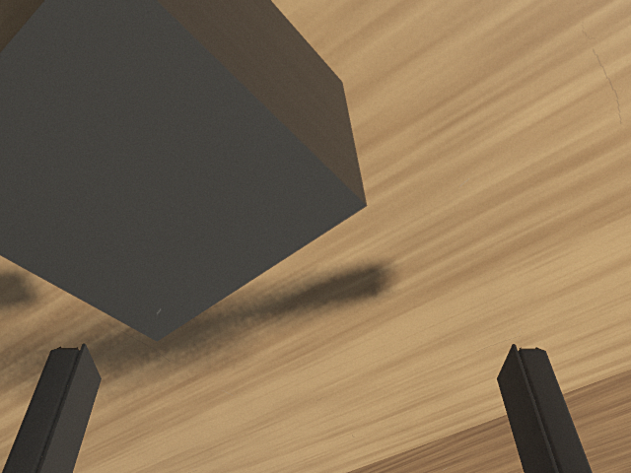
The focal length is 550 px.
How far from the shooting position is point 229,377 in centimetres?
19.6

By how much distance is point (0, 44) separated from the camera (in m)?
0.111

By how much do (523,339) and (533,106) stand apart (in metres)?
0.093

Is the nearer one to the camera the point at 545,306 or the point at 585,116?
the point at 585,116

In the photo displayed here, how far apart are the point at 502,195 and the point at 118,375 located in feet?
0.459

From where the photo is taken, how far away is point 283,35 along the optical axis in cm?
10.2

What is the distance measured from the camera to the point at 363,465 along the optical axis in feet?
0.817

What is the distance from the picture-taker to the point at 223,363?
0.189m

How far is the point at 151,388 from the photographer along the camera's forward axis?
0.648 feet

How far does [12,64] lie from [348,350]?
0.143 m

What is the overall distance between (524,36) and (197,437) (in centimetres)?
18.8

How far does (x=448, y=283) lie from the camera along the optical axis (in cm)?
16.8

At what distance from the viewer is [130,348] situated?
18.1cm

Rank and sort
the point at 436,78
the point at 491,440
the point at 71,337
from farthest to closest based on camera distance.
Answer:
the point at 491,440
the point at 71,337
the point at 436,78

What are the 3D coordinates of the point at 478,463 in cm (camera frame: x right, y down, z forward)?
(7.7, 10.7, 25.8)

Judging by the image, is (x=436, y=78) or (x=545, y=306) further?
(x=545, y=306)

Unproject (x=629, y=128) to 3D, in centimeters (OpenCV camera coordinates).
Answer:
(7.6, -2.6, 13.3)
